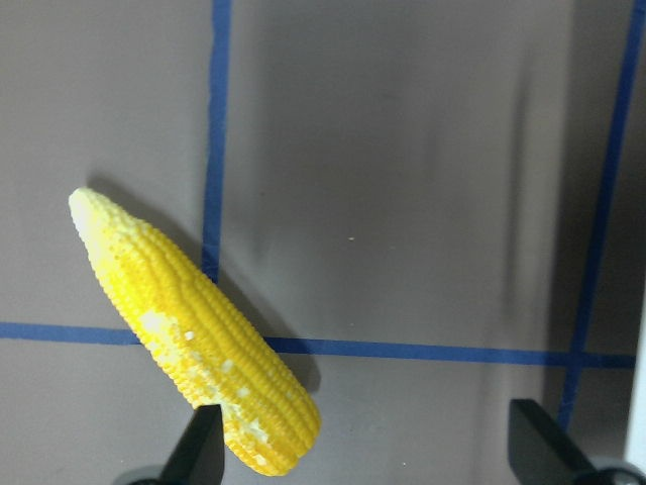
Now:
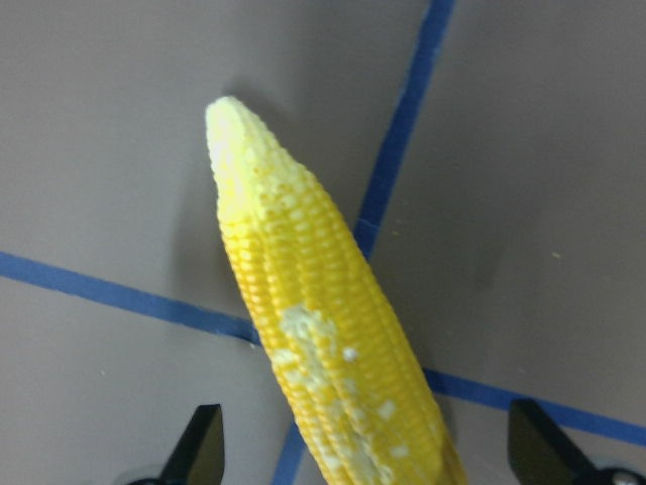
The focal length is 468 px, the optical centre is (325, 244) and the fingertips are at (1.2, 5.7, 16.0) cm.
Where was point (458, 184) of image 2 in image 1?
[266, 206]
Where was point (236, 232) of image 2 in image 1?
[101, 274]
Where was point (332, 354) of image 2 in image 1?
[178, 337]
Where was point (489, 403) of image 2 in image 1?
[335, 352]
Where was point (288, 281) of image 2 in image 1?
[137, 298]
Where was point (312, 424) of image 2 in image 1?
[184, 387]
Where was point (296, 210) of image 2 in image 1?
[134, 252]
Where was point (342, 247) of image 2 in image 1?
[175, 267]
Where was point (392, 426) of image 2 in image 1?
[233, 377]
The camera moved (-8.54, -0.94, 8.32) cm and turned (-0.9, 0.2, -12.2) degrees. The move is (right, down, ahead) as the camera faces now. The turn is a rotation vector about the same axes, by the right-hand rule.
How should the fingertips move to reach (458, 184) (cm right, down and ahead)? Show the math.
Same point in image 1: (266, 206)
Lens distortion: small
Without the rotation = (266, 206) rotated by (0.9, -0.2, 12.2) degrees = (274, 187)
Shift in x = 274 - 458 = -184 px
Pixels from centre = 274 - 325 = -51 px
Depth = (focal length * move right - pixels from centre * move ahead) / shift = (468 * (-8.54) - (-51) * 8.32) / (-184) = (-3996.72 - (-424.32)) / (-184) = -3572.4 / (-184) = 19.4 cm
Right of the camera = (x - centre x) * depth / focal length = (458 - 325) * 19.4 / 468 = 5.5 cm
Down from the camera = (y - centre y) * depth / focal length = (184 - 244) * 19.4 / 468 = -2.5 cm
From the fingertips = (right, down, depth) - fingertips = (5.5, -2.5, 19.4) - (1.2, 5.7, 16.0) = (4.3, -8.2, 3.4) cm
Between the fingers? no
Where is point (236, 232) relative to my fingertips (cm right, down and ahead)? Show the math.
Same point in image 1: (101, 274)
Lens distortion: small
Without the rotation = (101, 274) rotated by (0.9, -0.2, 12.2) degrees = (99, 218)
Shift in x = 99 - 236 = -137 px
Pixels from centre = 99 - 325 = -226 px
Depth = (focal length * move right - pixels from centre * move ahead) / shift = (468 * (-8.54) - (-226) * 8.32) / (-137) = (-3996.72 - (-1880.32)) / (-137) = -2116.4 / (-137) = 15.4 cm
Right of the camera = (x - centre x) * depth / focal length = (236 - 325) * 15.4 / 468 = -2.9 cm
Down from the camera = (y - centre y) * depth / focal length = (232 - 244) * 15.4 / 468 = -0.4 cm
From the fingertips = (right, down, depth) - fingertips = (-2.9, -0.4, 15.4) - (1.2, 5.7, 16.0) = (-4.1, -6.1, -0.6) cm
Between the fingers? no
